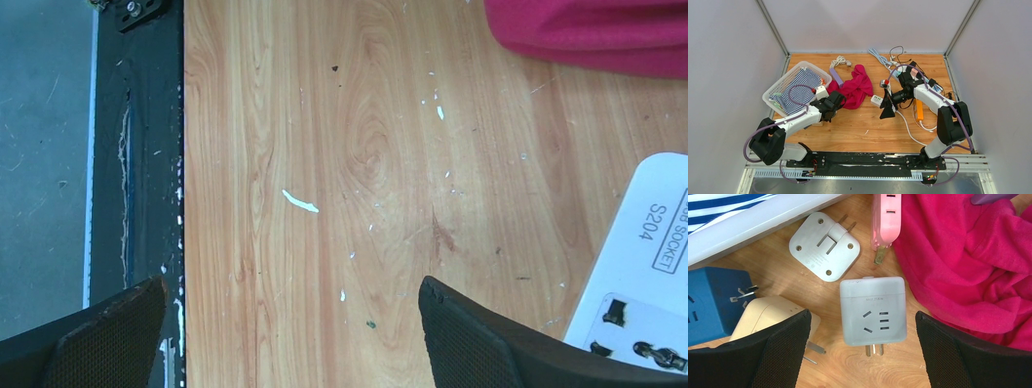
In order to align with the white USB power strip @ (668, 272), should the arm translate left or right? right
I need the approach-axis distance from the fingertips to the white USB power strip @ (668, 272). In centimeters, please. Just the number. 1.2
